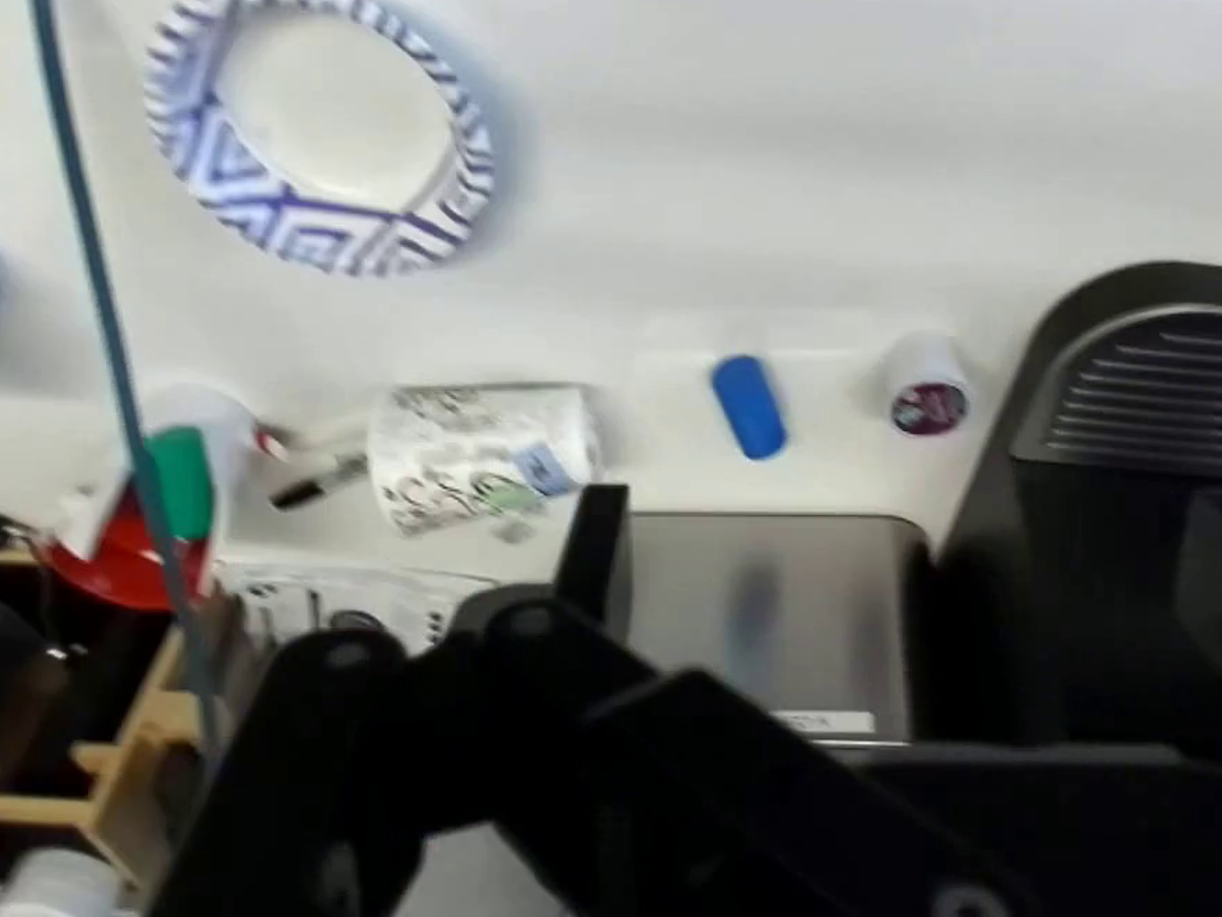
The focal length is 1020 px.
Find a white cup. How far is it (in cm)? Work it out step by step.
Location: (483, 455)
Edges: (365, 462), (600, 451)
Size in pixels = sqrt((600 - 365)**2 + (462 - 451)**2) = 235 px
True size ~ 12.7 cm
Depth = focal length * true size / size in pixels = 1020 * 12.7 / 235 = 55.1 cm
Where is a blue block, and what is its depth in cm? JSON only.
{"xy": [749, 408], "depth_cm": 57.4}
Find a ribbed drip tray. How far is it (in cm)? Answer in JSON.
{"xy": [1189, 387], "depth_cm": 52.9}
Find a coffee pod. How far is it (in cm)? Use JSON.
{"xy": [926, 384], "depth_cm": 53.1}
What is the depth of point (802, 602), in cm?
63.4
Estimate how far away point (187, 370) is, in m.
0.62
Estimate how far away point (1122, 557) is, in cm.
54.1
